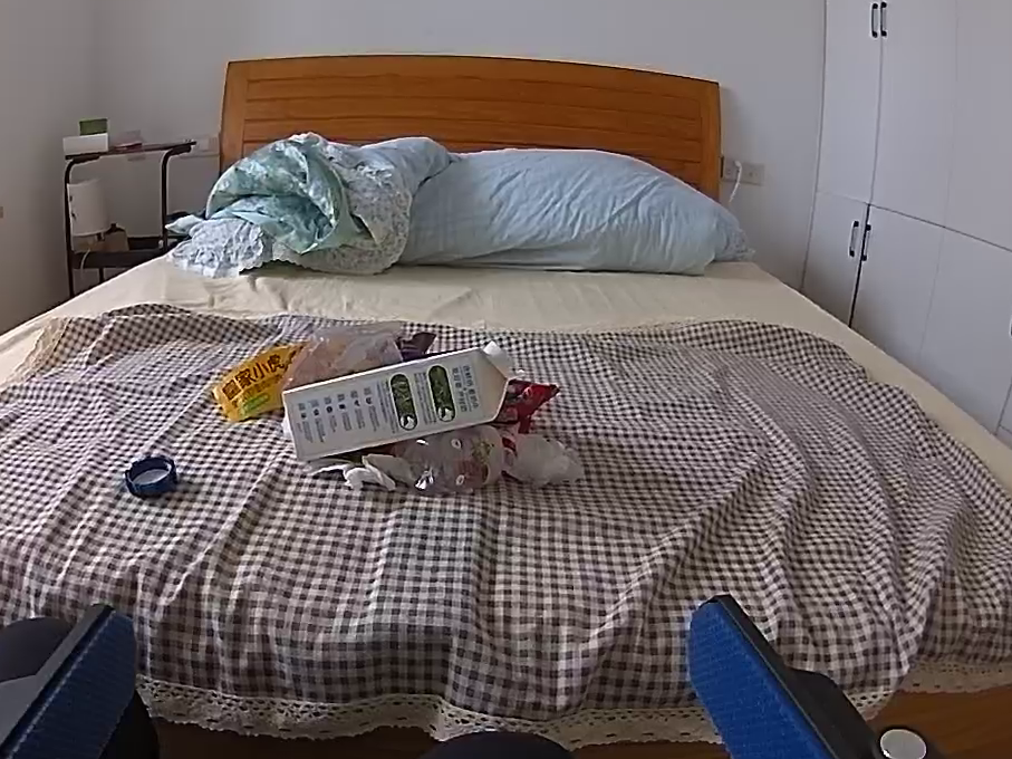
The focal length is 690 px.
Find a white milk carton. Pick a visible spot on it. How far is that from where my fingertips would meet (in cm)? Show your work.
Where the fingertips would meet: at (420, 599), depth ≈ 12.9 cm
White milk carton: at (460, 388), depth ≈ 63.7 cm
Forward = object depth − fingertip depth = 63.7 − 12.9 = 50.8 cm
Right of the fingertips ≈ 4.1 cm
Down from the fingertips ≈ -5.7 cm
Distance = √(forward² + right² + down²) = √(50.8² + 4.1² + (-5.7)²) = 51.3 cm
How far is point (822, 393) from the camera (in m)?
0.954
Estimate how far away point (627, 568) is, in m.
0.564
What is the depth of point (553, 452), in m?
0.704
